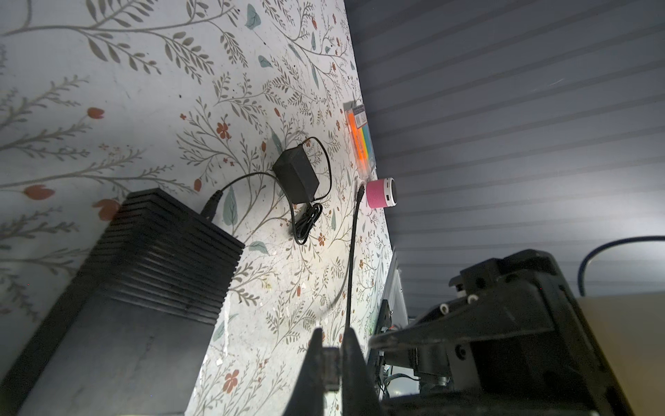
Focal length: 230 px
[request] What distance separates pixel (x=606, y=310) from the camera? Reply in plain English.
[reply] That's 10.3 centimetres.
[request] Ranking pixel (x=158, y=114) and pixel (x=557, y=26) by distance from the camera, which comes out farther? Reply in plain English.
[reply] Pixel (x=557, y=26) is farther.
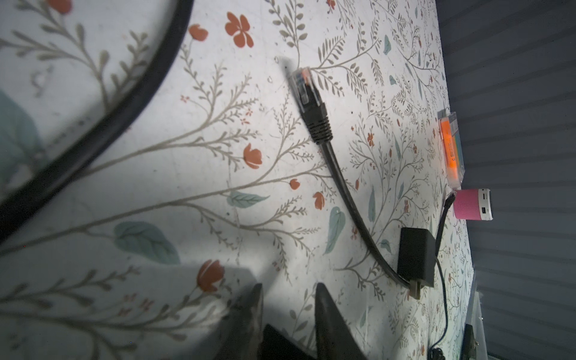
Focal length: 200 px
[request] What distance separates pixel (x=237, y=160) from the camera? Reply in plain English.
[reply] That's 9.6 centimetres.
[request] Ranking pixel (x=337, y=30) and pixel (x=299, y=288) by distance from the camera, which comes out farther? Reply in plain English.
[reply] Pixel (x=337, y=30) is farther.
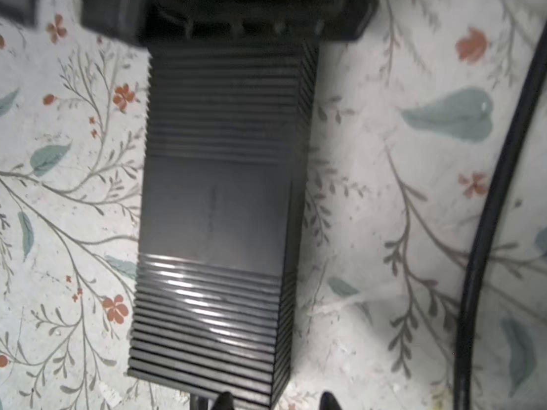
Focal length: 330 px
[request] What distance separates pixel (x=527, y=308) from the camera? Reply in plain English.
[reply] That's 12.2 centimetres.
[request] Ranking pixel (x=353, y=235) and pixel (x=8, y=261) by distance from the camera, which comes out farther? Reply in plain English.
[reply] Pixel (x=8, y=261) is farther.
